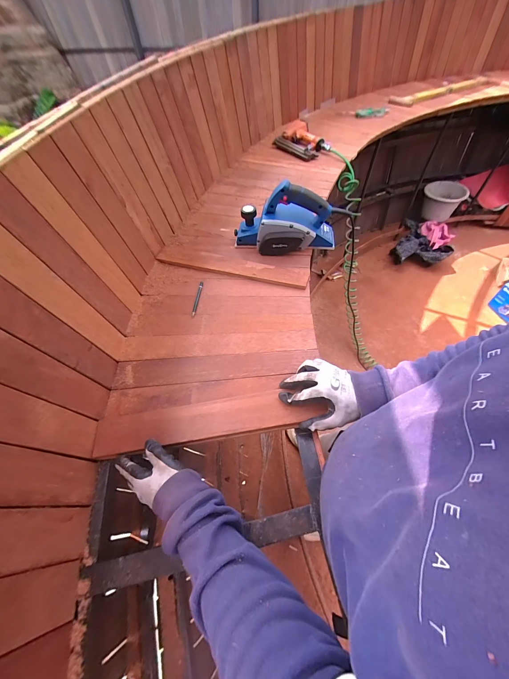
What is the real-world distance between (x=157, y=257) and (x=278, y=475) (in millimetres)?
996

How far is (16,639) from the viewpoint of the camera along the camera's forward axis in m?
0.281

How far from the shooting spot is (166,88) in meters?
0.714

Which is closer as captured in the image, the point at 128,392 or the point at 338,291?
the point at 128,392

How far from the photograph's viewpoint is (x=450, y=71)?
129.8cm

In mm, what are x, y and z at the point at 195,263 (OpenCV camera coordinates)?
(-159, -206, 696)

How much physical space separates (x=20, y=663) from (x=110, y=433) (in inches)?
10.11

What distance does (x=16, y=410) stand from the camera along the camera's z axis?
33.8 centimetres

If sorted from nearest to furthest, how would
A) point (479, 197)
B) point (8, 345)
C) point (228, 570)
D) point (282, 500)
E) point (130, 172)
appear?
point (228, 570) → point (8, 345) → point (130, 172) → point (282, 500) → point (479, 197)

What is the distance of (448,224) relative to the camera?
1822 millimetres

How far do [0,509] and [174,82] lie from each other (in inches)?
40.77

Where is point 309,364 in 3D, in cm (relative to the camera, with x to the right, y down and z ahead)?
(9.9, 4.5, 45.7)

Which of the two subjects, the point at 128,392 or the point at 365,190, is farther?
the point at 365,190

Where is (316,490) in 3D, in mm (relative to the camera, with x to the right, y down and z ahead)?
(98, 238, 404)

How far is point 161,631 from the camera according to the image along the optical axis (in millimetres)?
497

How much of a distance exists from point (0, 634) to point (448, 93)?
2167 mm

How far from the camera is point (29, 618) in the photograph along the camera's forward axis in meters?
0.297

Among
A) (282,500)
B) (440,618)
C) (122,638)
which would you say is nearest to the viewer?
(440,618)

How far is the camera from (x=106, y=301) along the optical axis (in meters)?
0.538

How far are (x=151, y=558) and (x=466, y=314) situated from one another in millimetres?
1901

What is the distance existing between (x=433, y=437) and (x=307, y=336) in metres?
0.342

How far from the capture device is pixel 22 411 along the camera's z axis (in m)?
0.345
